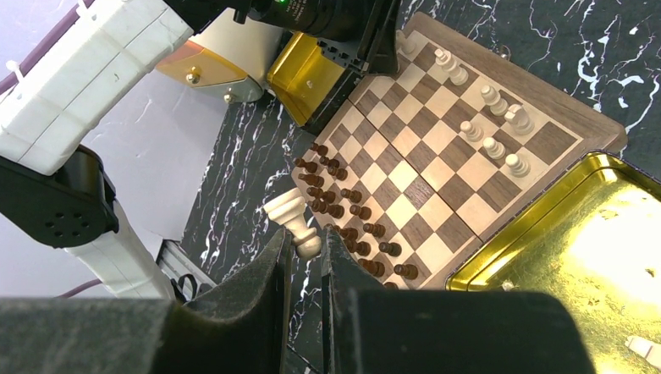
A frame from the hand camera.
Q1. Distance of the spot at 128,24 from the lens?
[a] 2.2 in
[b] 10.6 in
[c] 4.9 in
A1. b

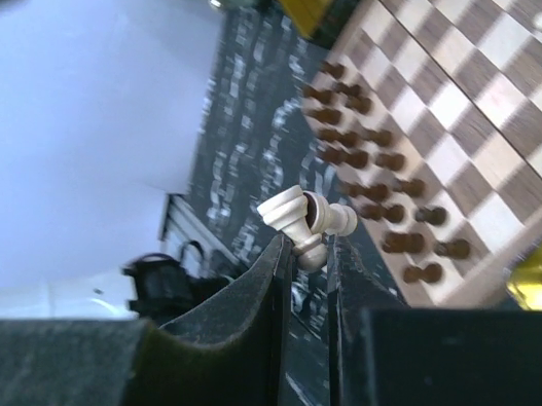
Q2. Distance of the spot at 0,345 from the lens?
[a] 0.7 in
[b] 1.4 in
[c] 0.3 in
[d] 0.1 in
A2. b

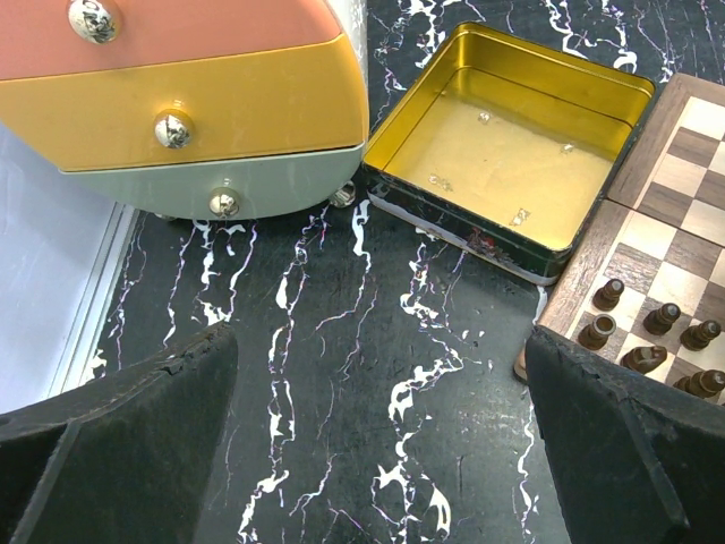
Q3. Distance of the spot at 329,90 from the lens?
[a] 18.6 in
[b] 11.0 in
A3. b

